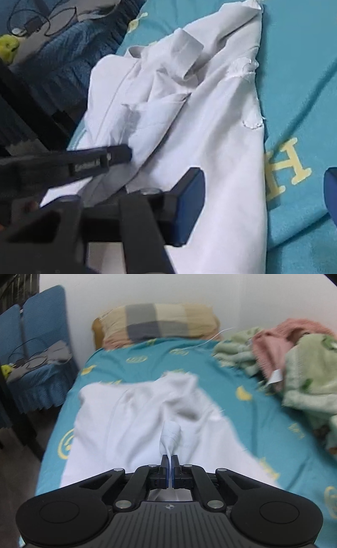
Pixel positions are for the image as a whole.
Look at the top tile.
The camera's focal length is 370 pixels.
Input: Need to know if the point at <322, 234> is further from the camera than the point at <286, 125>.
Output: Nope
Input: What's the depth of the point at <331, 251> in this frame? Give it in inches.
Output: About 8.4 inches
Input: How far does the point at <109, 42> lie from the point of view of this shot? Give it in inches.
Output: About 42.7 inches
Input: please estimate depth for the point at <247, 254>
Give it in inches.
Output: About 8.7 inches
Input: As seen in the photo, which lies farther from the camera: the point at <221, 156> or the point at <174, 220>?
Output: The point at <221, 156>
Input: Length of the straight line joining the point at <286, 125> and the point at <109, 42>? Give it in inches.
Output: About 34.2 inches
